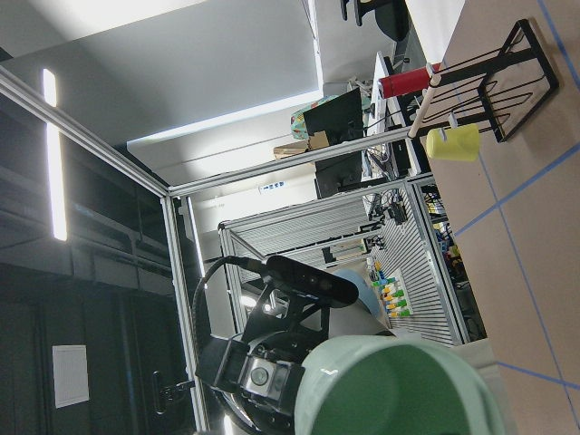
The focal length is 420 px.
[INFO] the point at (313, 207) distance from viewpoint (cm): 206.1
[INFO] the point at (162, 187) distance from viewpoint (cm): 139.5
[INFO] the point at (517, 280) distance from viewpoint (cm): 97.5
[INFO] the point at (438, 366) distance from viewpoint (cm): 18.8
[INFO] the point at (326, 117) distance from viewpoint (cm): 221.8
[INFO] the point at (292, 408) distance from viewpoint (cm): 19.5
